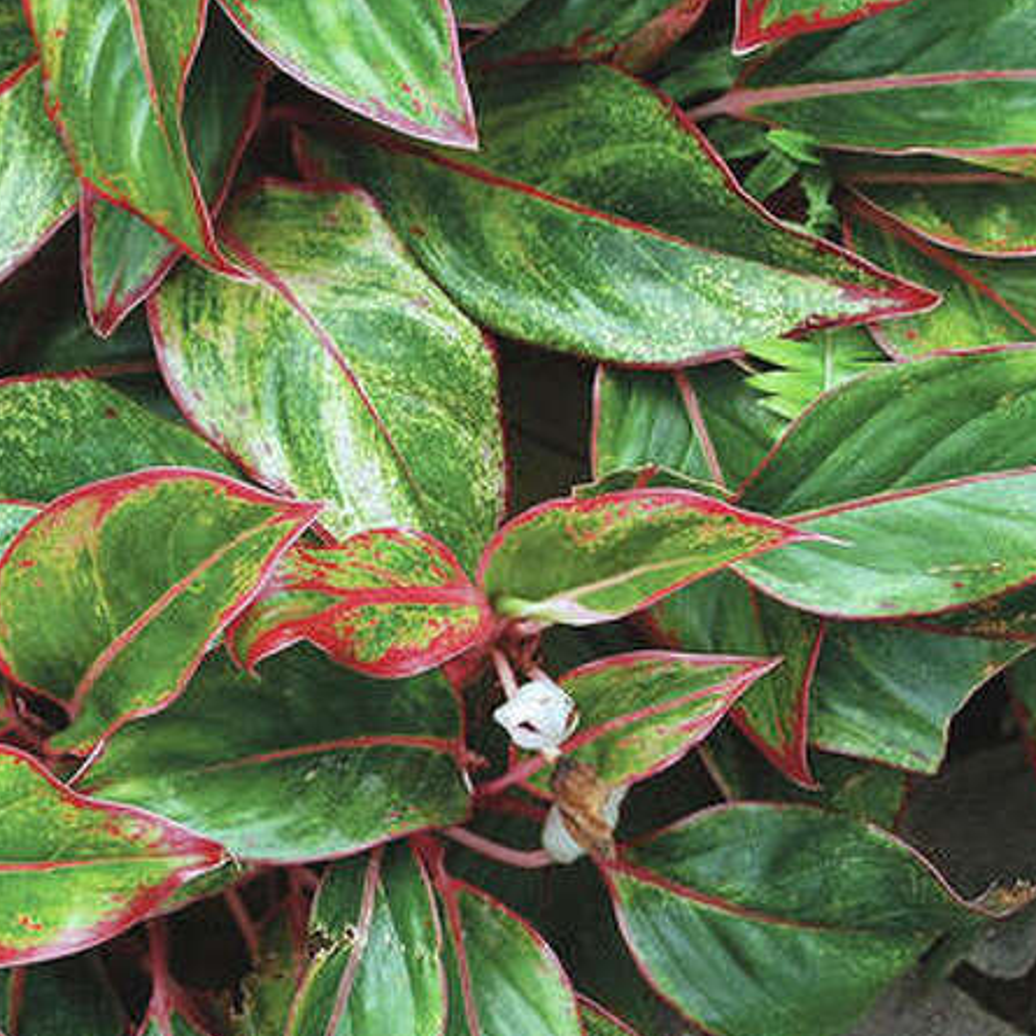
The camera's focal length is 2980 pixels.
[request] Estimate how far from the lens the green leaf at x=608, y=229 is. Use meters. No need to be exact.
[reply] around 0.82 meters
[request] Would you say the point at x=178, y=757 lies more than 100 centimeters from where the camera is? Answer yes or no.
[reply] no
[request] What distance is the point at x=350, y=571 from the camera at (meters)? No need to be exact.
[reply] around 0.76 meters
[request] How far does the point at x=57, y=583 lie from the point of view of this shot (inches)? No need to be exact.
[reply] around 30 inches
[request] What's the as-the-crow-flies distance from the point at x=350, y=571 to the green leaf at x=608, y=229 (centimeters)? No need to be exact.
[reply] around 13 centimeters
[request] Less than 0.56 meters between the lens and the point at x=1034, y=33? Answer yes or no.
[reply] no
